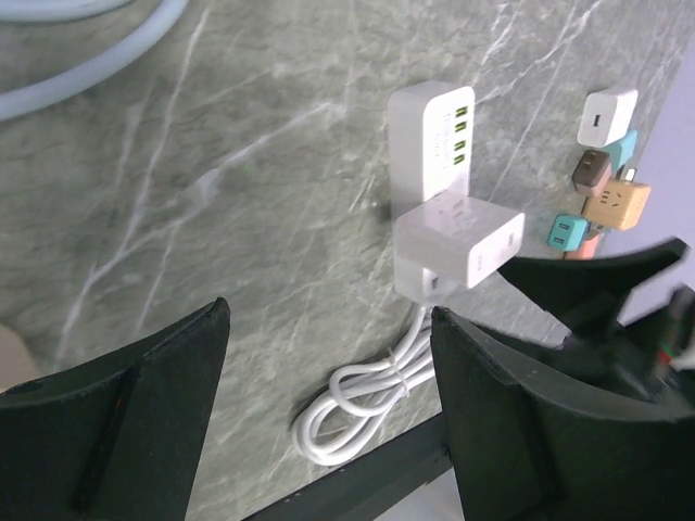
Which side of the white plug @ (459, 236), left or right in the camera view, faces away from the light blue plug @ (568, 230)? left
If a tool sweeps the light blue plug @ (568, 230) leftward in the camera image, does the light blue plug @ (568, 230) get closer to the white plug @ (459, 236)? yes
